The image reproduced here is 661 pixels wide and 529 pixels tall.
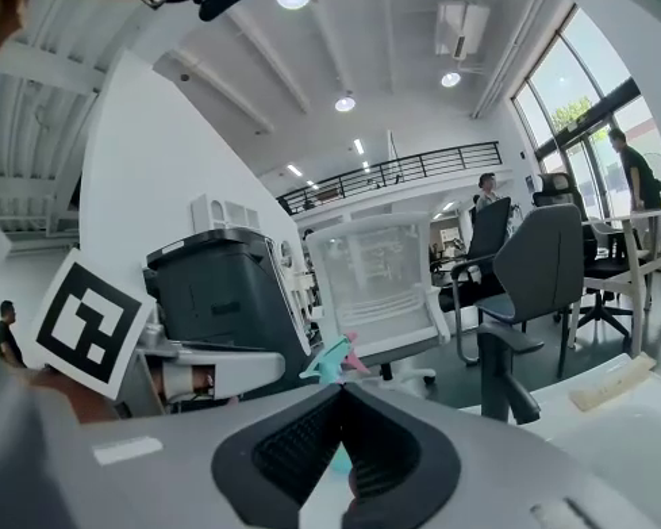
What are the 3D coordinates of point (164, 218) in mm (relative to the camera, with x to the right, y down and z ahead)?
(-1558, -456, 1631)

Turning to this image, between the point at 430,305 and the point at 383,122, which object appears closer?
the point at 430,305

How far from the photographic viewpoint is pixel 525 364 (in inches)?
30.18

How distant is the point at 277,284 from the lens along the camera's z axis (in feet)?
3.388

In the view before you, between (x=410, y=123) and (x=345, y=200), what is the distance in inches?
111.51

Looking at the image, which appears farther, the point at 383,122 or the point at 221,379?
the point at 383,122

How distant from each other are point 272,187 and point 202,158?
4005mm

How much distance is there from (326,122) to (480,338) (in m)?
6.472

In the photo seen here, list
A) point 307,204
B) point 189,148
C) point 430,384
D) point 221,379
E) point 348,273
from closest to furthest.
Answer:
point 221,379 → point 348,273 → point 430,384 → point 189,148 → point 307,204

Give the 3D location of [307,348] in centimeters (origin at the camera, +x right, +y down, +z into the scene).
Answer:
(-14.3, 50.4, 116.5)

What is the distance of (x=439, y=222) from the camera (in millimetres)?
5723

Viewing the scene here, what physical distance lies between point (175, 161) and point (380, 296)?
2.576 meters

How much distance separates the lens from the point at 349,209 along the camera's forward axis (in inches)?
224.37

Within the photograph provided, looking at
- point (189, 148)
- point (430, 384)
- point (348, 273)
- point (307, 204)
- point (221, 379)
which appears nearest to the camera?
point (221, 379)

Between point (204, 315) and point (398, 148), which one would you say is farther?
point (398, 148)

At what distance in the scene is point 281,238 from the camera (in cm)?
383.0

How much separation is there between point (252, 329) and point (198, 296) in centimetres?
26.4

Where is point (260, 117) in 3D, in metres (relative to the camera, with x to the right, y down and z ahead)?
(-1.971, -4.105, 4.957)

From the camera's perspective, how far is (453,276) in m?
0.967

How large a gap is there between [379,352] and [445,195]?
564.5 cm

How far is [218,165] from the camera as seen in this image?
2632 mm

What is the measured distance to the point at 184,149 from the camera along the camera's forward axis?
2.056 meters

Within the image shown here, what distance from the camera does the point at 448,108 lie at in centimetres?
438.7
